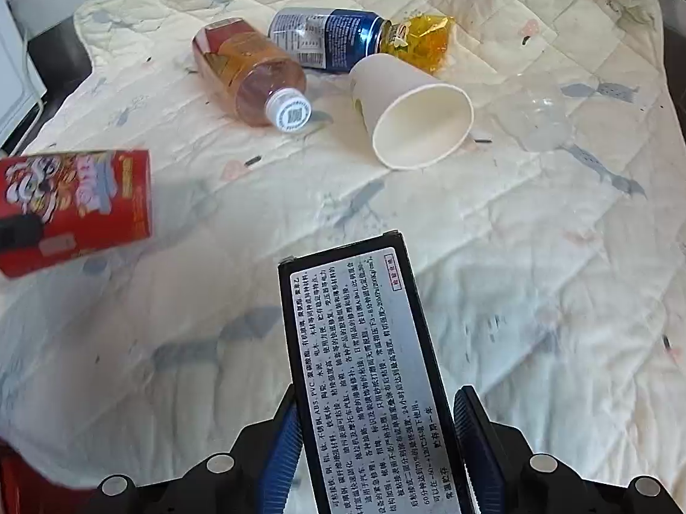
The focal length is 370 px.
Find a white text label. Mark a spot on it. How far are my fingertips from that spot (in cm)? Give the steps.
Where the fingertips would meet: pixel (381, 403), depth ≈ 12.9 cm
White text label: pixel (380, 434), depth ≈ 9.9 cm
Forward = object depth - fingertip depth = 9.9 - 12.9 = -3.0 cm
Right of the fingertips ≈ -0.1 cm
Down from the fingertips ≈ 0.1 cm
Distance = √(forward² + right² + down²) = √((-3.0)² + (-0.1)² + 0.1²) = 3.0 cm
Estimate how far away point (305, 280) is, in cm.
12.0
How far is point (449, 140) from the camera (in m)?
0.250
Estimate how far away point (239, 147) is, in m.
0.263
